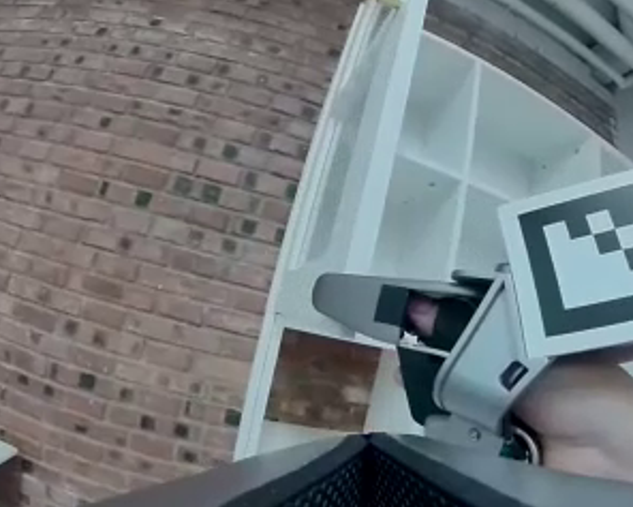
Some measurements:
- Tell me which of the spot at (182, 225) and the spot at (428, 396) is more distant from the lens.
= spot at (182, 225)
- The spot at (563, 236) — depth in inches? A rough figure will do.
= 4
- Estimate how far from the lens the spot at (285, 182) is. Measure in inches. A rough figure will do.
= 33
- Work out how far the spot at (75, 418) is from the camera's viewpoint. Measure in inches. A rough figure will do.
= 26
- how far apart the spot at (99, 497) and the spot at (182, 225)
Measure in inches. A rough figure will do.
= 30
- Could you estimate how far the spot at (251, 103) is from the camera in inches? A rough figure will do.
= 34
